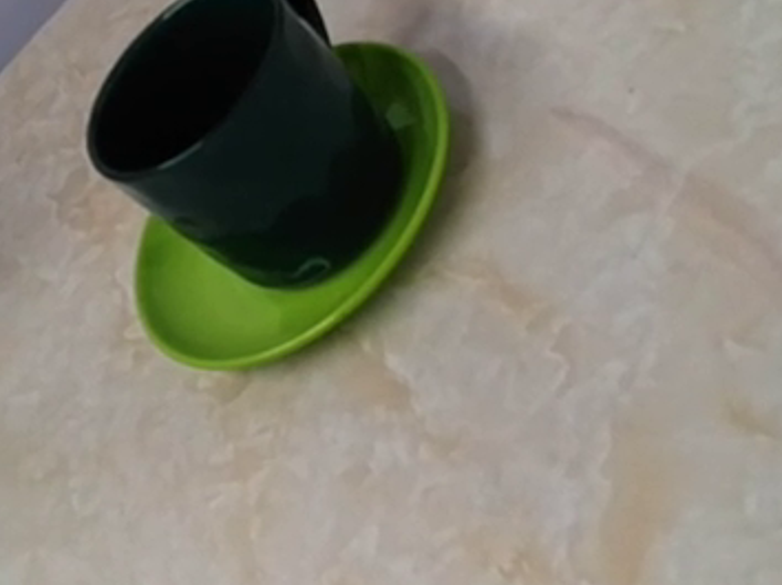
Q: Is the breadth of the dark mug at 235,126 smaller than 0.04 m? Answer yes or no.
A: No.
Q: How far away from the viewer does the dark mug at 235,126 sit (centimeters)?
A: 35.3 cm.
